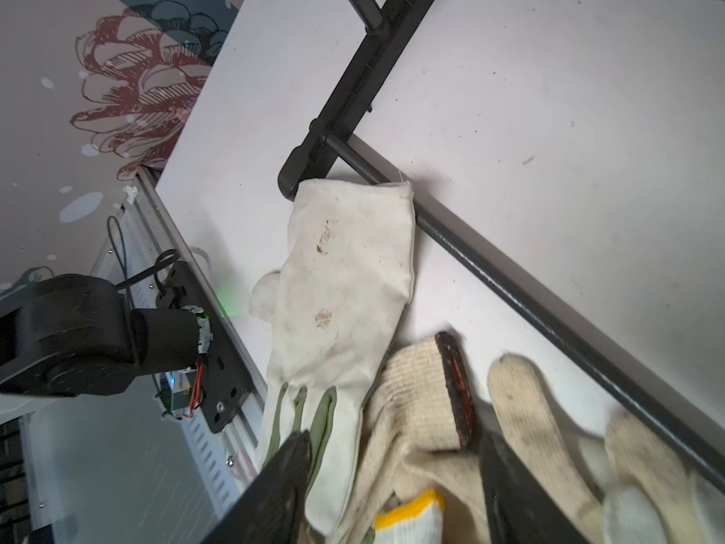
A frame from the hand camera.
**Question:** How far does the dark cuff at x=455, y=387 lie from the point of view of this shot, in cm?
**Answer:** 19.4

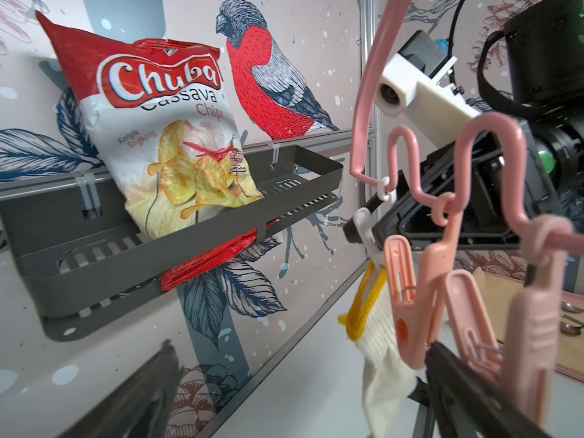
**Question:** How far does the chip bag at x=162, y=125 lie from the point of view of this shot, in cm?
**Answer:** 24.9

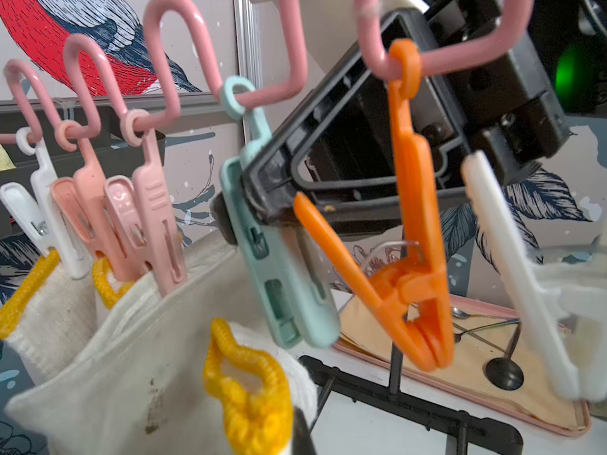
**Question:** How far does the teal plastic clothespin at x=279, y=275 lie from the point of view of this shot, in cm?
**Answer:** 9.4

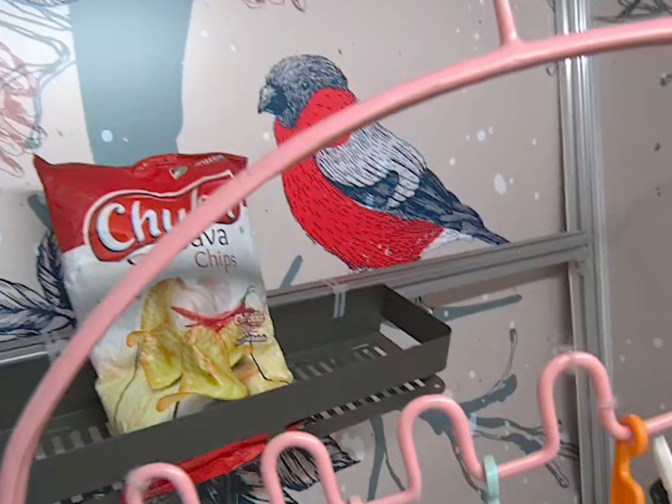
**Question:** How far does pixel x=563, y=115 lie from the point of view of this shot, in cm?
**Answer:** 89.6

